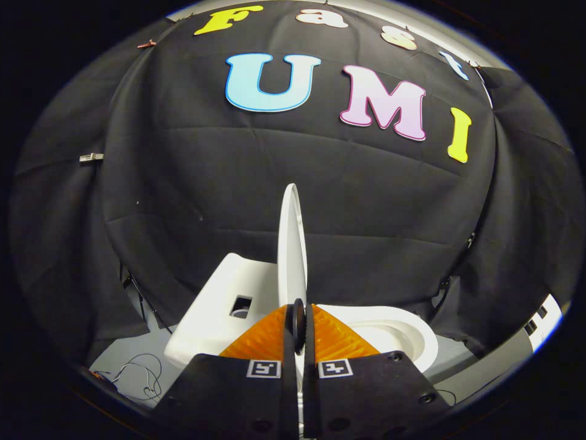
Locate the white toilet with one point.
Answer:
(393,333)

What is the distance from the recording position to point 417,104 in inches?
22.08

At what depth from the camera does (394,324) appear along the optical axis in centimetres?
50.7

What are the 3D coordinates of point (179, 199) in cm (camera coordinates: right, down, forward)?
(-42.9, -9.2, 66.6)

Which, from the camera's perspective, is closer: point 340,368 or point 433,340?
point 340,368

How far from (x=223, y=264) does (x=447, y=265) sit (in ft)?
3.764

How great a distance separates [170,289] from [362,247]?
944 mm

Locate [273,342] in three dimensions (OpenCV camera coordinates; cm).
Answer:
(-1.1, 7.5, 8.9)

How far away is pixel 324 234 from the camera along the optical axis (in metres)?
0.755

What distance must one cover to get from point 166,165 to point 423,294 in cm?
150.7

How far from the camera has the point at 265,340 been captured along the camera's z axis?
3.55 inches

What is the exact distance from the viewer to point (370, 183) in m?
0.693

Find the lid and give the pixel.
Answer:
(292, 244)

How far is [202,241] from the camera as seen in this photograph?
736 millimetres

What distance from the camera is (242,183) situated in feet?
2.180

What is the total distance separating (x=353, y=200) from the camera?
2.338ft

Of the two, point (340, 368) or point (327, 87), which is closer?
point (340, 368)

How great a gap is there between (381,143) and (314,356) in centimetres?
75.8

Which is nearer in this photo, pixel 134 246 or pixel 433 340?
pixel 433 340
